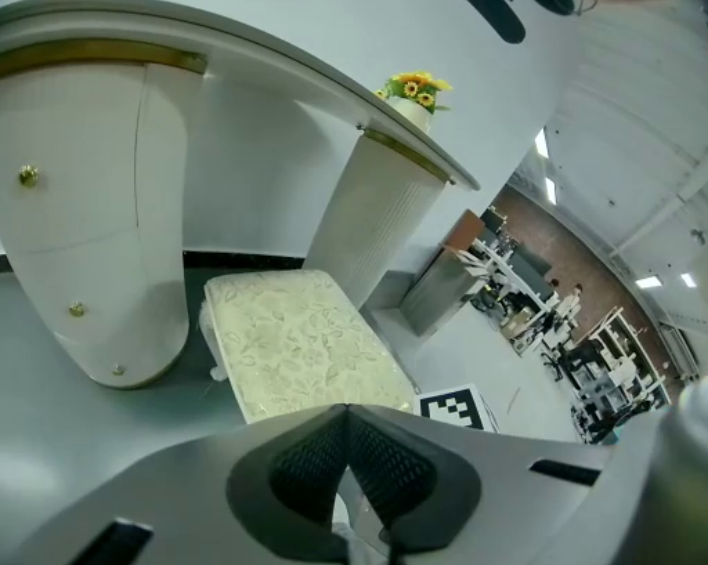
Operator: What distance is the spot at pixel (241, 118) from the camera at (centimetres)? Number only.
Robot: 53.7
Operator: Camera-to-spot at pixel (519, 156) range (centimetres)? Number only.
Robot: 126.6
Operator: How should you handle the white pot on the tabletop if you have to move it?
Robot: Grip it gently and keep it upright.
Operator: Is the camera more than 40 centimetres away from the point at (452, 408)? Yes or no?
Robot: no
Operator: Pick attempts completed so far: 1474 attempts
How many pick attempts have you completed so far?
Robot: 1474 attempts
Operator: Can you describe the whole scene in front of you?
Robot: A white dressing table or desk with gold trim and round knobs stands against a pale wall, with a cushioned stool with a floral pattern in front of it. A pot of yellow and orange flowers sits on the tabletop, and a black-and-white printed marker is near the stool. In the background is a large room with cluttered desks and ceiling lights.
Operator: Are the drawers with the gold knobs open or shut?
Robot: The drawers with the gold knobs are shut.
Operator: What's the 3D distance the point at (452, 408) to the spot at pixel (450, 370) (centimetres)? Number only.
Robot: 178.5
